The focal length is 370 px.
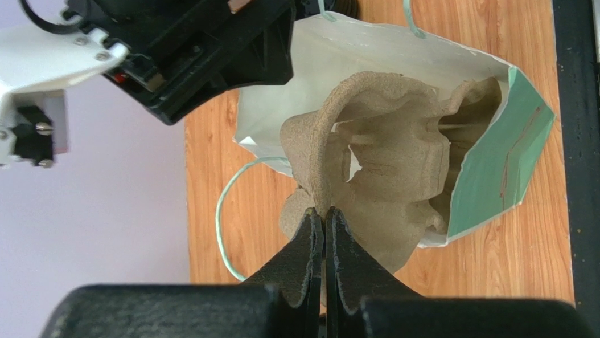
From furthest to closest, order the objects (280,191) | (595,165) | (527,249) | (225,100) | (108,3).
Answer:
(225,100), (280,191), (527,249), (595,165), (108,3)

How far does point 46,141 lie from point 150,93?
0.176ft

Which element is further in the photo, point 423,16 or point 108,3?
point 423,16

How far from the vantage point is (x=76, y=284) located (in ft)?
2.146

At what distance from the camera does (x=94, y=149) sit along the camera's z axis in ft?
2.271

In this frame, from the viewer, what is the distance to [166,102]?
190mm

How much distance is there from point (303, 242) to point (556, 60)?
0.444 meters

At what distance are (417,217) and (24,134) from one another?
19.0 cm

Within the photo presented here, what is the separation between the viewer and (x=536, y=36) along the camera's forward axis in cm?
41.4

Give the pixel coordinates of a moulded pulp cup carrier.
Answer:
(385, 151)

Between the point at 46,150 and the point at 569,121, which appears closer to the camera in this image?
the point at 46,150

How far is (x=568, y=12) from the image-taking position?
1.297ft

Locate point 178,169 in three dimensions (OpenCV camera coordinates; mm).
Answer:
(-262, 0, 823)

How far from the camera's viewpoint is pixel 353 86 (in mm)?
133

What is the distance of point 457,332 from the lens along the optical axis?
30 millimetres

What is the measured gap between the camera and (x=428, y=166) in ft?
0.535

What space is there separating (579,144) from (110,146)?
742 millimetres

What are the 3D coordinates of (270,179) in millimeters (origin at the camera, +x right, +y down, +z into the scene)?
(-53, 20, 677)
